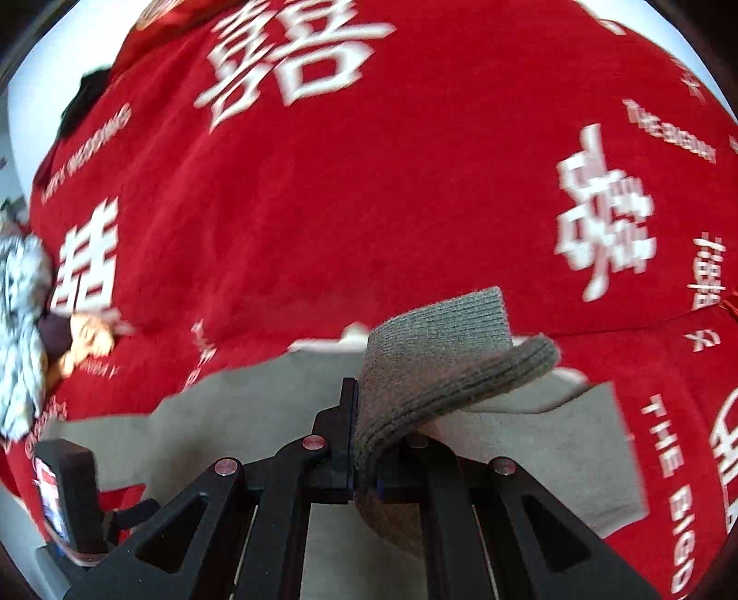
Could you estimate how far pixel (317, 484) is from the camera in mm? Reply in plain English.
The camera sees pixel (317, 484) at a depth of 68 mm.
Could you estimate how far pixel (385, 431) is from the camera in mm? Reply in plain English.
The camera sees pixel (385, 431) at a depth of 73 mm.
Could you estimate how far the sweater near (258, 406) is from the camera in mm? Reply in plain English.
The camera sees the sweater near (258, 406) at a depth of 282 mm.
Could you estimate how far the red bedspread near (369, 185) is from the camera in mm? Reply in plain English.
The camera sees the red bedspread near (369, 185) at a depth of 263 mm.
